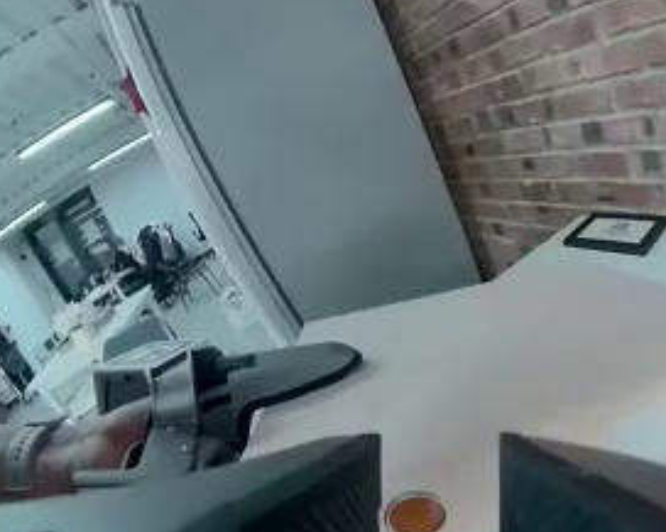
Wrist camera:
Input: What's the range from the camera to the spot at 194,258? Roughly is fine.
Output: 5.12 metres
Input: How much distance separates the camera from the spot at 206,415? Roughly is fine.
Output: 0.24 metres
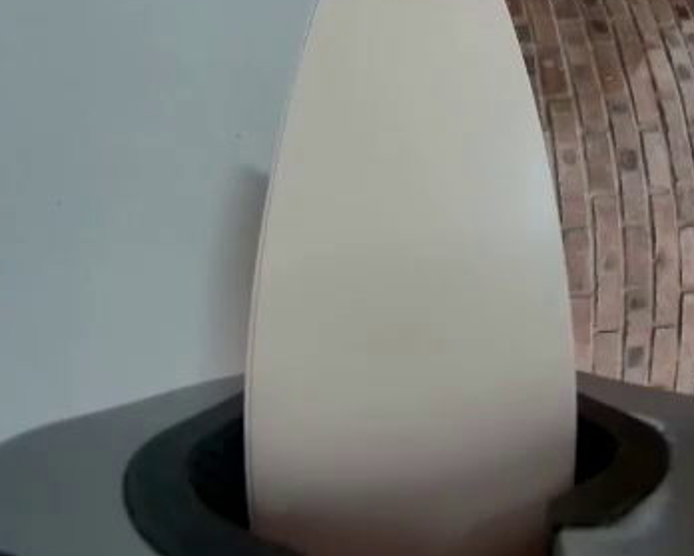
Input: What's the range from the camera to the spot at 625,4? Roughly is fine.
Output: 0.29 metres
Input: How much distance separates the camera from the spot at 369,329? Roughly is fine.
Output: 0.08 metres
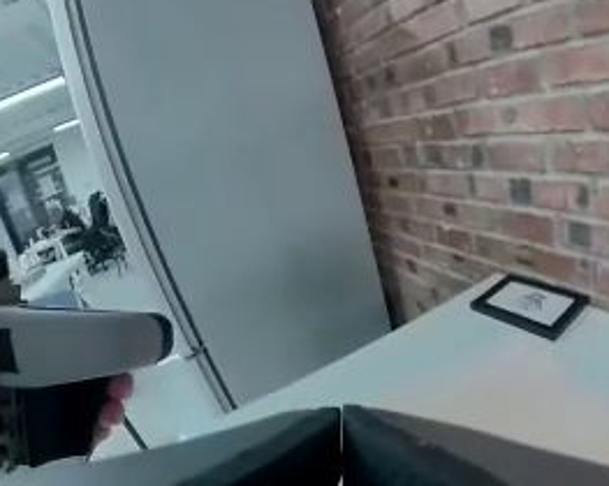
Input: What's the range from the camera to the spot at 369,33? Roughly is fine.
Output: 0.69 metres
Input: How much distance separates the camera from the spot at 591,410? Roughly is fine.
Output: 0.29 metres
